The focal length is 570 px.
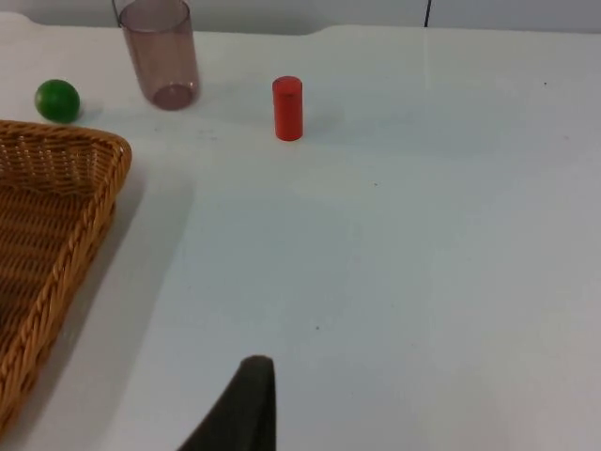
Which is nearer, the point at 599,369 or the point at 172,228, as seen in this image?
the point at 599,369

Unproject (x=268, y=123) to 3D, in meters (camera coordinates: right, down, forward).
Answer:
(-0.034, -0.127, 0.616)

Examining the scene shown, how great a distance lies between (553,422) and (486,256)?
14.7 cm

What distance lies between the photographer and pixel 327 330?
0.445 m

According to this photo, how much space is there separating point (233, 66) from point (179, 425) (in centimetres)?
44.5

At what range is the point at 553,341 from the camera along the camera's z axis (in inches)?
17.22

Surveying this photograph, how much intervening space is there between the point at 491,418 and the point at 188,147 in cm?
38.2

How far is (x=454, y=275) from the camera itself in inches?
18.87

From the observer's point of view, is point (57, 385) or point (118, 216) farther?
point (118, 216)

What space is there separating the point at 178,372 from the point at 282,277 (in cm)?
11.4

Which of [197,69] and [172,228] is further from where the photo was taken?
[197,69]

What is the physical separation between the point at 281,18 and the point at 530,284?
0.477 meters

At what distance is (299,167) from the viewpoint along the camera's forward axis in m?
0.569

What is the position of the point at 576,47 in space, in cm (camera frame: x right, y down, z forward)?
(33.9, -23.8, 70.8)

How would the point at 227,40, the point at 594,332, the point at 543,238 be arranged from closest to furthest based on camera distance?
the point at 594,332 → the point at 543,238 → the point at 227,40

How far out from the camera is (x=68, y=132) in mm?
506

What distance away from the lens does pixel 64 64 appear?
69.1 cm

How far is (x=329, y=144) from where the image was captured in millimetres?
592

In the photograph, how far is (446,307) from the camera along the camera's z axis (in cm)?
45.8

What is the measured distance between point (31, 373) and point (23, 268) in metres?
0.113

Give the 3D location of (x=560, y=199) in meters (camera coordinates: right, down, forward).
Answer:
(0.242, -0.039, 0.536)

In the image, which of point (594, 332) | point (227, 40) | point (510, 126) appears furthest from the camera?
point (227, 40)

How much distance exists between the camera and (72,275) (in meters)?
0.428
